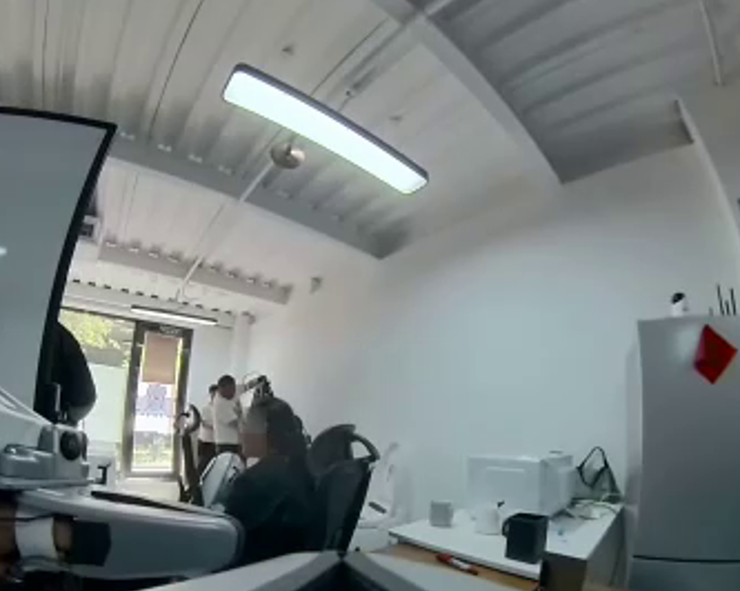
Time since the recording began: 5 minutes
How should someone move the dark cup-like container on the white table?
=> Grip its sides gently and keep it upright.
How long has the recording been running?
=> The recording has been running for 5 minutes.
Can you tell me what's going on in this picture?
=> It shows a bright white room with a corrugated ceiling, a few people near a glass door and on a chair, a table with items on it, and robotic-looking equipment in the foreground.
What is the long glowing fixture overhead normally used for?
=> It is used to light up the room.
Range to the spot at pixel (174, 161)? Round it. Say it as you would aloud.
=> Two hundred eighteen centimetres
The point located at (561, 576) or the spot at pixel (618, 443), which one's closer?
=> The point located at (561, 576)
What's the length of the vector from the point located at (561, 576) to the spot at pixel (607, 367)? Round it. Say it as you would aloud.
=> One hundred fifty-seven centimetres
